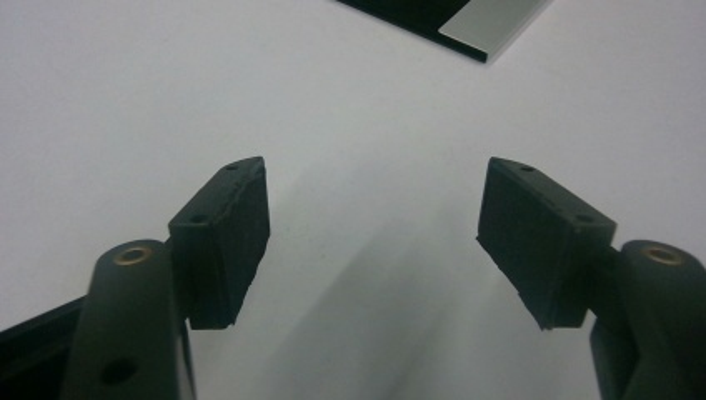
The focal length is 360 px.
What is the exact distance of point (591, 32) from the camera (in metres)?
0.18

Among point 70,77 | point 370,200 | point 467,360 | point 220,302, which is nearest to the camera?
point 220,302

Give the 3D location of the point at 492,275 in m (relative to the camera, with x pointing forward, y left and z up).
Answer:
(0.122, -0.047, -0.026)

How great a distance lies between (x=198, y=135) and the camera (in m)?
0.17

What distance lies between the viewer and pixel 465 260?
126 mm

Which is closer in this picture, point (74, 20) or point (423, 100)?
point (423, 100)

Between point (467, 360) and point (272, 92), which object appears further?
point (272, 92)

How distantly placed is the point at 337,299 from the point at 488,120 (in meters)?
0.10

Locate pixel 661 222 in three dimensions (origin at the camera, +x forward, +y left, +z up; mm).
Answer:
(125, -108, -8)

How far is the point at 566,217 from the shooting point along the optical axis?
0.247 feet

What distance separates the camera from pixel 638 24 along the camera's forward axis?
0.18m

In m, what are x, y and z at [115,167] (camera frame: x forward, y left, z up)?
(0.165, 0.109, 0.015)

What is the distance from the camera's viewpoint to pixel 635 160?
0.14m

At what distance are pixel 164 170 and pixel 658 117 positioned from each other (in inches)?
8.36

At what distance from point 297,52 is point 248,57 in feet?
0.09

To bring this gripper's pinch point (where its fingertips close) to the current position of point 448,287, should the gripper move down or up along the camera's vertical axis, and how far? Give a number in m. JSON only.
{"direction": "down", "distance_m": 0.034}

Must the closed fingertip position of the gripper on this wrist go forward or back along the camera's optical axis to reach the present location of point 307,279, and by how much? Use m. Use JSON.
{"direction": "forward", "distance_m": 0.020}

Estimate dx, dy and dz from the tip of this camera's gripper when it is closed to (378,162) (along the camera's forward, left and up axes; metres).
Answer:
(0.043, -0.006, 0.011)

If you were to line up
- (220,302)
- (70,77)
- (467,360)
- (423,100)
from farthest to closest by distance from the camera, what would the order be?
(70,77) > (423,100) > (467,360) > (220,302)

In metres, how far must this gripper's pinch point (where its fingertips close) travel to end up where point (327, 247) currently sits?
0.04

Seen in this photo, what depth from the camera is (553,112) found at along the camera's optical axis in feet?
0.51

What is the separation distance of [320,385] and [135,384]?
74 mm

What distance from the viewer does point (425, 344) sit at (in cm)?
11.3

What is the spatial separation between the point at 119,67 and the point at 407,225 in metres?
0.19

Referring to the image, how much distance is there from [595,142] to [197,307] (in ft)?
0.51

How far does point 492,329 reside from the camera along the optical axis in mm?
113

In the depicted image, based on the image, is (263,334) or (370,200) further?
(370,200)
